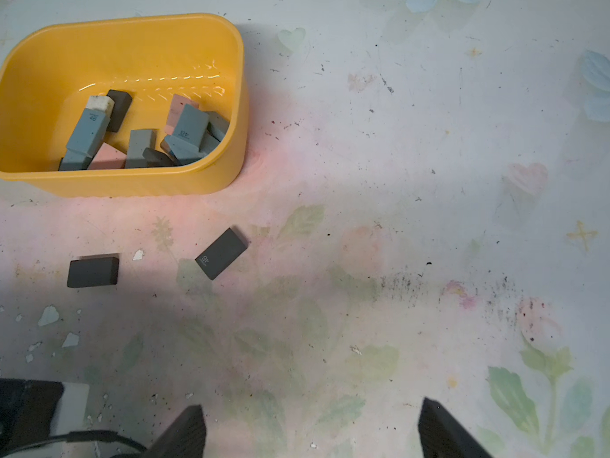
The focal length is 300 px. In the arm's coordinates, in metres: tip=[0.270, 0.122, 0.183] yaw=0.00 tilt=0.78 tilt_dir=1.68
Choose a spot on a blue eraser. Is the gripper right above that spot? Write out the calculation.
Blue eraser: at (192, 122)
Where the gripper would land: (326, 373)
Gap right in the picture ≈ -0.122 m
Gap up in the picture ≈ 0.209 m
Picture right, in the arm's axes = (cos(yaw), sin(yaw)) = (cos(0.00), sin(0.00)) = (1.000, 0.000)
Picture up, in the arm's axes = (-sin(yaw), cos(yaw)) = (0.000, 1.000)
Move = gap right · picture right + gap up · picture up = -0.122 · (1.000, 0.000) + 0.209 · (0.000, 1.000) = (-0.122, 0.209) m
Target = tip + move = (0.270, 0.122) + (-0.122, 0.209) = (0.148, 0.331) m
Distance to move = √((-0.122)² + 0.209²) = 0.242 m
Lined up (within 0.02 m)? 0.242 ≥ 0.02, so no
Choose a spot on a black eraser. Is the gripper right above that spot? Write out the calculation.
Black eraser: at (222, 252)
Where the gripper would land: (326, 373)
Gap right in the picture ≈ -0.098 m
Gap up in the picture ≈ 0.100 m
Picture right, in the arm's axes = (cos(yaw), sin(yaw)) = (cos(0.00), sin(0.00)) = (1.000, 0.000)
Picture up, in the arm's axes = (-sin(yaw), cos(yaw)) = (0.000, 1.000)
Move = gap right · picture right + gap up · picture up = -0.098 · (1.000, 0.000) + 0.100 · (0.000, 1.000) = (-0.098, 0.100) m
Target = tip + move = (0.270, 0.122) + (-0.098, 0.100) = (0.172, 0.222) m
Distance to move = √((-0.098)² + 0.100²) = 0.140 m
Lined up (within 0.02 m)? 0.140 ≥ 0.02, so no
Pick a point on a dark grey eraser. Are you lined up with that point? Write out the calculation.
Dark grey eraser: at (121, 97)
Where the gripper would land: (326, 373)
Gap right in the picture ≈ -0.227 m
Gap up in the picture ≈ 0.271 m
Picture right, in the arm's axes = (cos(yaw), sin(yaw)) = (cos(0.00), sin(0.00)) = (1.000, 0.000)
Picture up, in the arm's axes = (-sin(yaw), cos(yaw)) = (0.000, 1.000)
Move = gap right · picture right + gap up · picture up = -0.227 · (1.000, 0.000) + 0.271 · (0.000, 1.000) = (-0.227, 0.271) m
Target = tip + move = (0.270, 0.122) + (-0.227, 0.271) = (0.043, 0.393) m
Distance to move = √((-0.227)² + 0.271²) = 0.354 m
Lined up (within 0.02 m)? 0.354 ≥ 0.02, so no
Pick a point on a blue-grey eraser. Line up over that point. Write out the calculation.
Blue-grey eraser: at (89, 132)
Where the gripper would land: (326, 373)
Gap right in the picture ≈ -0.239 m
Gap up in the picture ≈ 0.215 m
Picture right, in the arm's axes = (cos(yaw), sin(yaw)) = (cos(0.00), sin(0.00)) = (1.000, 0.000)
Picture up, in the arm's axes = (-sin(yaw), cos(yaw)) = (0.000, 1.000)
Move = gap right · picture right + gap up · picture up = -0.239 · (1.000, 0.000) + 0.215 · (0.000, 1.000) = (-0.239, 0.215) m
Target = tip + move = (0.270, 0.122) + (-0.239, 0.215) = (0.031, 0.337) m
Distance to move = √((-0.239)² + 0.215²) = 0.321 m
Lined up before moving (within 0.02 m)? 0.321 ≥ 0.02, so no
